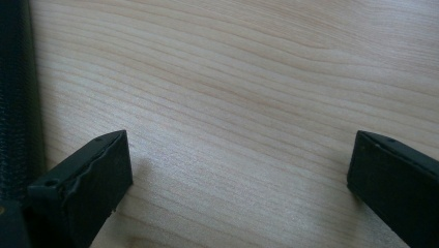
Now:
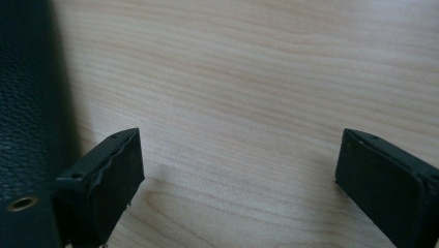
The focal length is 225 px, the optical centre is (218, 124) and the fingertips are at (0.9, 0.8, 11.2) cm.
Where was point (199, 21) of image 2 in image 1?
[202, 26]
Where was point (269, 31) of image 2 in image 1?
[282, 43]
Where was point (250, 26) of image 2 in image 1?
[260, 35]
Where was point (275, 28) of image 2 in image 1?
[289, 40]
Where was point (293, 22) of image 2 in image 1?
[310, 33]
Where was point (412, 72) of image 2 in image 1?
out of view
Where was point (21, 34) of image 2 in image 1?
out of view
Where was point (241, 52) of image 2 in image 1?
[250, 66]
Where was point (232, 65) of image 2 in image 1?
[238, 82]
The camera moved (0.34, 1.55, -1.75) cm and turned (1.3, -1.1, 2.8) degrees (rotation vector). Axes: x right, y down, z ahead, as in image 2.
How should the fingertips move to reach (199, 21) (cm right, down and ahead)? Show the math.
In image 1: (202, 26)
Lens distortion: small
Corrected for the turn = (202, 26) rotated by (-1.3, 1.1, -2.8) degrees = (202, 33)
Parallax in y = 33 - 21 = 12 px
Pixels from centre = 33 - 124 = -91 px
Depth = (focal length × move down - pixels from centre × move ahead) / parallax = (225 × 1.55 - (-91) × (-1.75)) / 12 = (348.75 - 159.25) / 12 = 189.5 / 12 = 15.8 cm
Right of the camera = (x - centre x) × depth / focal length = (199 - 218) × 15.8 / 225 = -1.3 cm
Down from the camera = (y - centre y) × depth / focal length = (21 - 124) × 15.8 / 225 = -7.2 cm
Offset = (right, down, depth) - fingertips = (-1.3, -7.2, 15.8) - (0.9, 0.8, 11.2) = (-2.2, -8.0, 4.6) cm
Between the fingers? no
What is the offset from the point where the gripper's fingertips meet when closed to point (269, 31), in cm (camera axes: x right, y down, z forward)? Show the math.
In image 1: (282, 43)
Lens distortion: small
Corrected for the turn = (282, 43) rotated by (-1.3, 1.1, -2.8) degrees = (282, 45)
Parallax in y = 45 - 31 = 14 px
Pixels from centre = 45 - 124 = -79 px
Depth = (focal length × move down - pixels from centre × move ahead) / parallax = (225 × 1.55 - (-79) × (-1.75)) / 14 = (348.75 - 138.25) / 14 = 210.5 / 14 = 15.0 cm
Right of the camera = (x - centre x) × depth / focal length = (269 - 218) × 15.0 / 225 = 3.4 cm
Down from the camera = (y - centre y) × depth / focal length = (31 - 124) × 15.0 / 225 = -6.2 cm
Offset = (right, down, depth) - fingertips = (3.4, -6.2, 15.0) - (0.9, 0.8, 11.2) = (2.5, -7.0, 3.8) cm
Between the fingers? no
